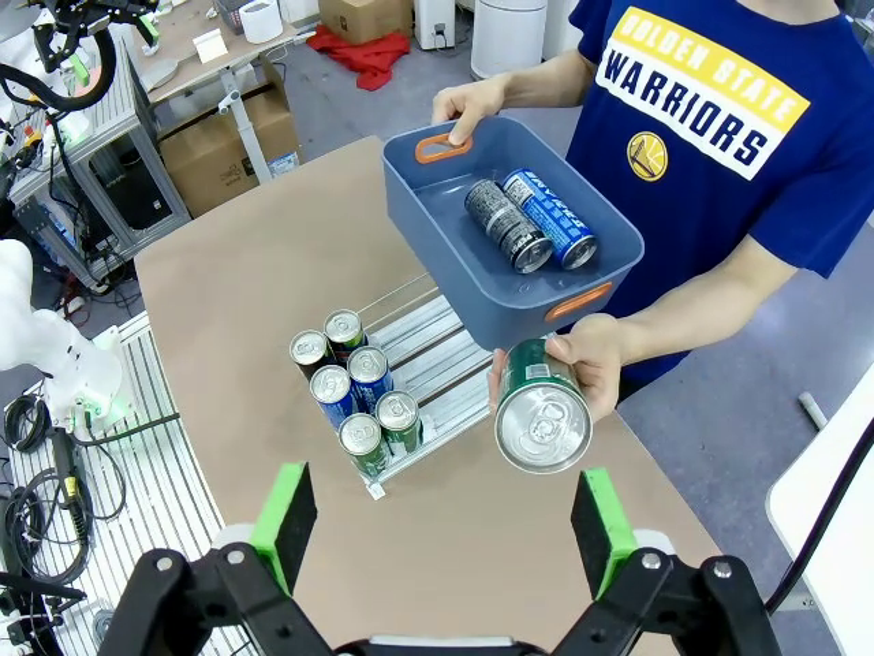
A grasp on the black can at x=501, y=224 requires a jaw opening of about 4.6 centimeters.
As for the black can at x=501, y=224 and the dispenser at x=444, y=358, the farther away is the dispenser.
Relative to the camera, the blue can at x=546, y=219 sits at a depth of 53.1 centimeters.
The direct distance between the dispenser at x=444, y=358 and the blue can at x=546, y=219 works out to 30.9 centimeters.
